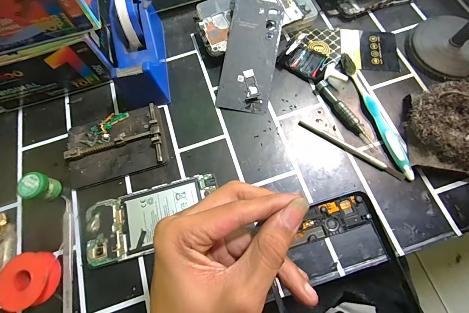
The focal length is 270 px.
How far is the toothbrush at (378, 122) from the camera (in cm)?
35.6
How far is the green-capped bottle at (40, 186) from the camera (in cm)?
33.2
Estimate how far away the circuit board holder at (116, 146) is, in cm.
35.7
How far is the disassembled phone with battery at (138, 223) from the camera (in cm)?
32.5
